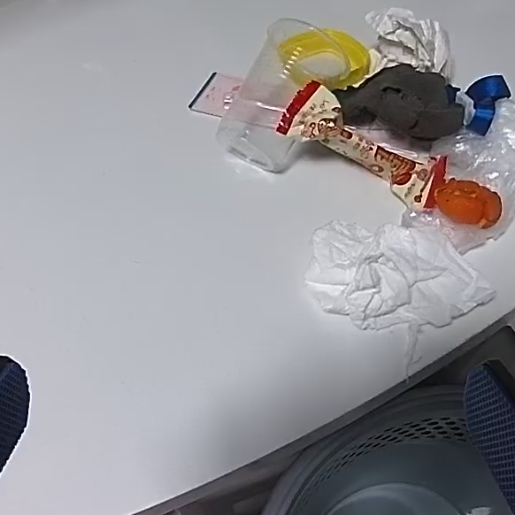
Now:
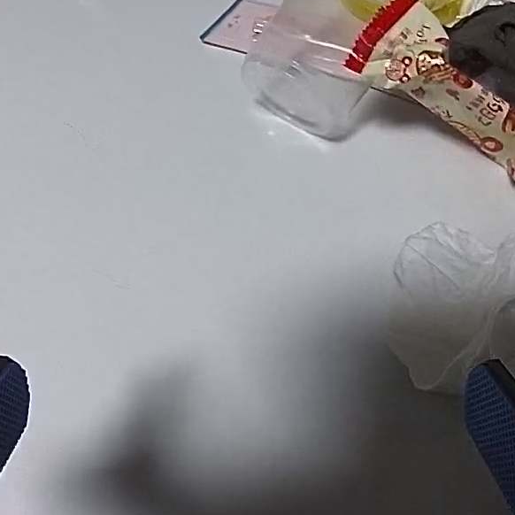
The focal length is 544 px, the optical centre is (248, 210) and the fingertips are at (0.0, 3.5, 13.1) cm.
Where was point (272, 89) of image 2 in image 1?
[235, 143]
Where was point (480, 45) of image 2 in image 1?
[368, 104]
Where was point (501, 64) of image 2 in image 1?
[381, 116]
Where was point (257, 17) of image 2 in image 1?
[227, 89]
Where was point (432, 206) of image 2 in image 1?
[337, 210]
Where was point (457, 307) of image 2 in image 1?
[345, 268]
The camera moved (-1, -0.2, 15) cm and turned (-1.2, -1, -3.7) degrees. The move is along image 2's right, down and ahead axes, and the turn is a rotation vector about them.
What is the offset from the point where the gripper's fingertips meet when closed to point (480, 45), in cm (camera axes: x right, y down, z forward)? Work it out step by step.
Match in image 1: (368, 104)
Lens distortion: too large to triangulate
Depth by eye ≈ 22.4 cm
Right of the camera ≈ 10.6 cm
Down from the camera ≈ -7.5 cm
From the fingertips = (right, down, depth) - fingertips = (10.6, -7.5, 22.4) - (0.0, 3.5, 13.1) = (10.6, -11.0, 9.3) cm
Between the fingers? no
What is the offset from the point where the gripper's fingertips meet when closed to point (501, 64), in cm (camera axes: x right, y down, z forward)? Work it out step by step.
Match in image 1: (381, 116)
Lens distortion: too large to triangulate
Depth by eye ≈ 21.7 cm
Right of the camera ≈ 11.2 cm
Down from the camera ≈ -6.5 cm
From the fingertips = (right, down, depth) - fingertips = (11.2, -6.5, 21.7) - (0.0, 3.5, 13.1) = (11.2, -10.0, 8.6) cm
Between the fingers? no
